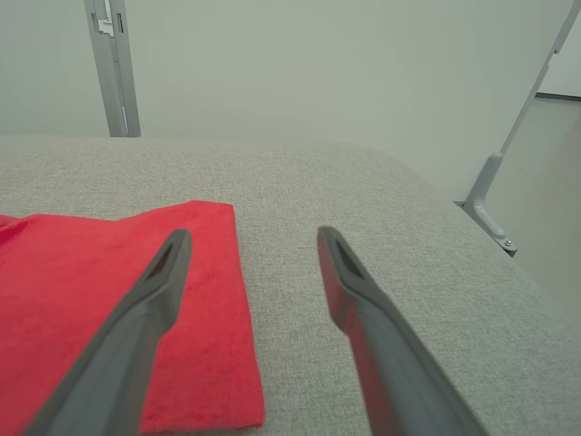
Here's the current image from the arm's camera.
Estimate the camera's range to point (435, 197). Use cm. approximately 41.1 cm
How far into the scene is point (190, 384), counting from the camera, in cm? approximately 17.3 cm
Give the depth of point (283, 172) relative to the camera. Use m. approximately 0.391 m
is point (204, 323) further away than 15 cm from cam yes
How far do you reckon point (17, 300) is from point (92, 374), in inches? approximately 7.3 in
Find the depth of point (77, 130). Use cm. approximately 65.8 cm
